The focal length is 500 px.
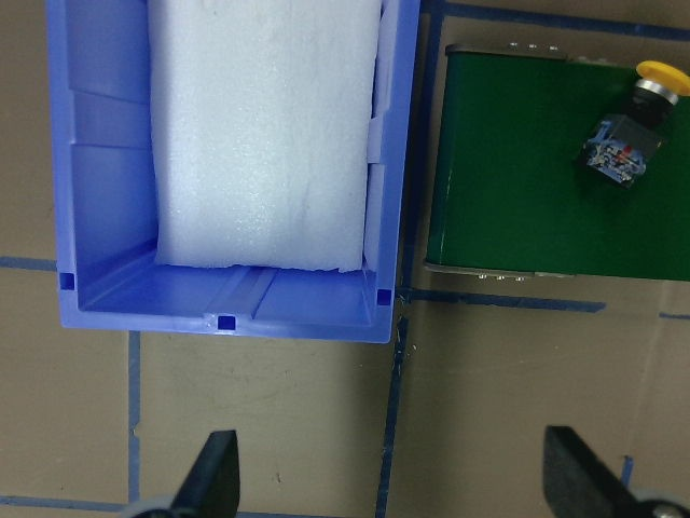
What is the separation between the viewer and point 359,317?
0.319m

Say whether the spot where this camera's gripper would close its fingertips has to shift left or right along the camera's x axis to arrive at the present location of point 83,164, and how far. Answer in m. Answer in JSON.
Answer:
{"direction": "left", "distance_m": 0.169}

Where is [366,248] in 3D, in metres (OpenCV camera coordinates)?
(0.014, -0.010, 0.390)

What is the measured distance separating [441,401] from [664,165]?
26.9 centimetres

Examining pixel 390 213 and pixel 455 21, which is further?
pixel 455 21

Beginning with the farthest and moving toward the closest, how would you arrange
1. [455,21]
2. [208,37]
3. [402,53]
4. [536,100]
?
[455,21] → [208,37] → [536,100] → [402,53]

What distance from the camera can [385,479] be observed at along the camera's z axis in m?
0.484

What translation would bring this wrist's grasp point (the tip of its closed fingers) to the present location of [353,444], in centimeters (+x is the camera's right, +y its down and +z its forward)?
(-0.8, 11.7, 31.5)

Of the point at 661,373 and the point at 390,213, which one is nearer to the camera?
the point at 390,213

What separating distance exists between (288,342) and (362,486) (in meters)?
0.163

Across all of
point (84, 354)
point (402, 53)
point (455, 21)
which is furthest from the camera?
point (84, 354)

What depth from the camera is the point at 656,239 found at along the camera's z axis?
367 millimetres

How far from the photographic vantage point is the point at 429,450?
479mm

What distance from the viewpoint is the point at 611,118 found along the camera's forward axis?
1.123ft

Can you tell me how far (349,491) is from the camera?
486mm

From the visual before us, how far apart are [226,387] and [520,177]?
1.019ft

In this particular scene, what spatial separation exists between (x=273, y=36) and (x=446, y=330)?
28.4 cm

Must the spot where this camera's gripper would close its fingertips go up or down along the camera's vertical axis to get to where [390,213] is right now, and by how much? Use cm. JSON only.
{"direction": "up", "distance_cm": 8.5}

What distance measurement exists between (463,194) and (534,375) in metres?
0.210

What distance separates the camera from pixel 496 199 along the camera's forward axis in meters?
0.357

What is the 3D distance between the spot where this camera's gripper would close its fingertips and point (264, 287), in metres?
0.219

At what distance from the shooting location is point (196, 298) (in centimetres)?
33.2

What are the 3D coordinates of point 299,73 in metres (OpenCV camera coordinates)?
(-0.036, -0.140, 0.374)

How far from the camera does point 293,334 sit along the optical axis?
0.305 meters

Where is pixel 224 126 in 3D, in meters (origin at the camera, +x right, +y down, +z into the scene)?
(-0.093, -0.102, 0.379)

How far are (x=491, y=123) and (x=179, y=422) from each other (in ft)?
1.228
